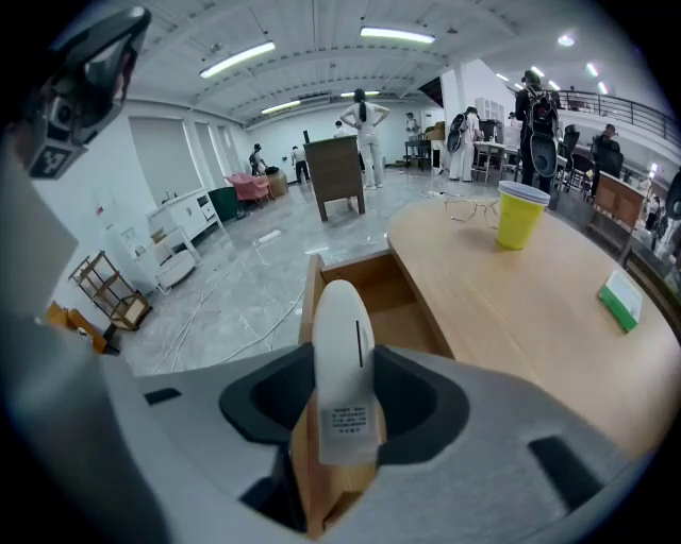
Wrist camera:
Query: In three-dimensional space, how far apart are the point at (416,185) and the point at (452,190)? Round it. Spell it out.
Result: Sixty-four centimetres
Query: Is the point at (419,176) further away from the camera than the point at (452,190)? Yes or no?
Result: Yes
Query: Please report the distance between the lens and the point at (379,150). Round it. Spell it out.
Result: Two hundred twenty-four centimetres
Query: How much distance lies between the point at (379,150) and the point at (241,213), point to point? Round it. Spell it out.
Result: Two hundred seventy-one centimetres
